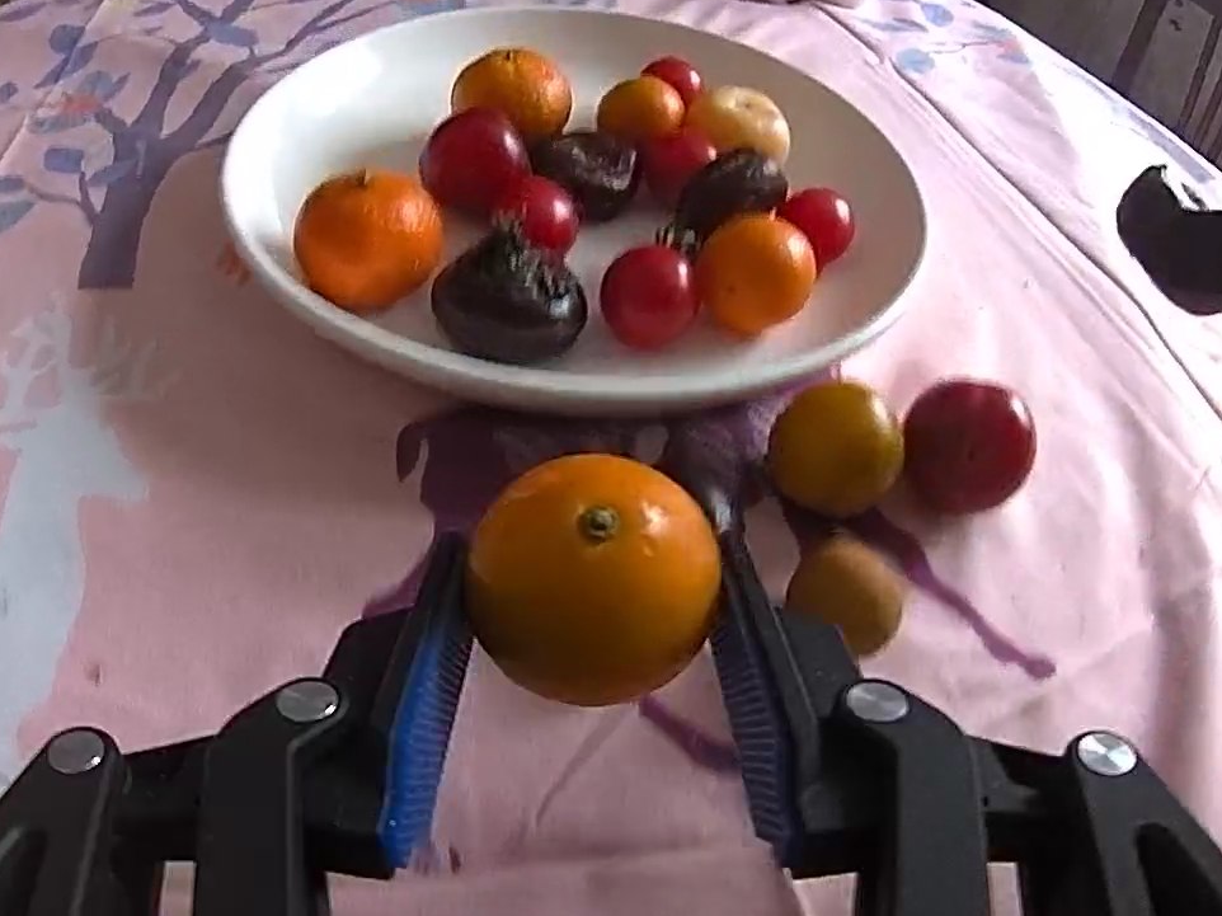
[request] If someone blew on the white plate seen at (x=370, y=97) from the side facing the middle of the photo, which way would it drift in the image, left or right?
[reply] left
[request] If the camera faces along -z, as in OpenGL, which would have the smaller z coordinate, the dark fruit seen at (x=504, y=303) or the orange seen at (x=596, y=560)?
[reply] the dark fruit
